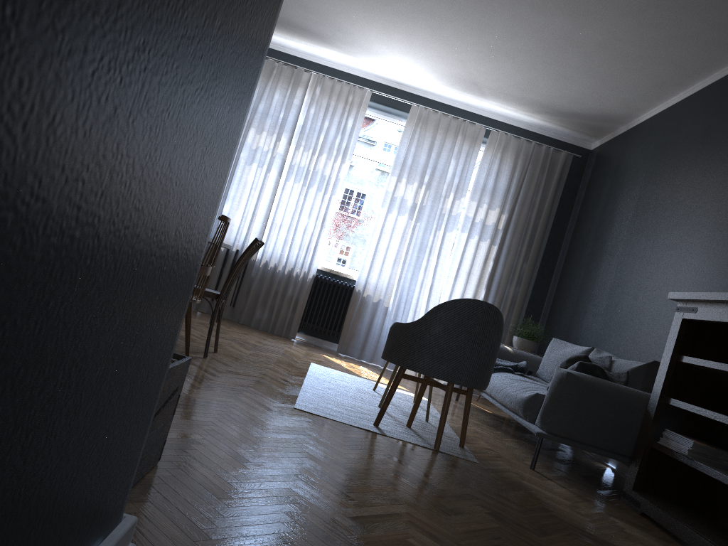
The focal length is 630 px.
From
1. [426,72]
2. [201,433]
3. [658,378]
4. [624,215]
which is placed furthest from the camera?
[426,72]

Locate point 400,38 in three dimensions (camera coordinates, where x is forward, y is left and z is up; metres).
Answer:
(5.74, -0.33, 2.23)

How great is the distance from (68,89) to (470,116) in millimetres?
6741

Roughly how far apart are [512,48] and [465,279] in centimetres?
242

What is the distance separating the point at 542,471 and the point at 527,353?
7.05ft

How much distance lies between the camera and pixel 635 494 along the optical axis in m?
3.29

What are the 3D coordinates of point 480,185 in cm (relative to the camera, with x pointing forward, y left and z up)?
(676, -125, 105)

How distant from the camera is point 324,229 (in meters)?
6.65

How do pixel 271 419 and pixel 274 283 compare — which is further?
pixel 274 283

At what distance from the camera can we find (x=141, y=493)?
5.31 feet

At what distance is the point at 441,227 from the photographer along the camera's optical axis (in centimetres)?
667

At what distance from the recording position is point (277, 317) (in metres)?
6.66

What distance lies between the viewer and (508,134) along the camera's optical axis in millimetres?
6761

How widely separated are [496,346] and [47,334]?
115 inches

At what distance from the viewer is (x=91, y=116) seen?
24.6 inches

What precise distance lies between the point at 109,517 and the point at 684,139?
499cm

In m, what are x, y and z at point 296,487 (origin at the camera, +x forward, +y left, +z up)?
(2.03, 0.22, -0.66)

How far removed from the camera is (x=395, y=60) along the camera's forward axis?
628 cm

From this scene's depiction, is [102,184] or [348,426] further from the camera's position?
[348,426]

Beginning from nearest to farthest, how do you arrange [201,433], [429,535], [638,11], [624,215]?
[429,535] < [201,433] < [638,11] < [624,215]

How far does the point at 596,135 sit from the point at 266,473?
19.0 ft

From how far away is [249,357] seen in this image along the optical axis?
4.48 metres

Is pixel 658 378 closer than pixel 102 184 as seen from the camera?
No
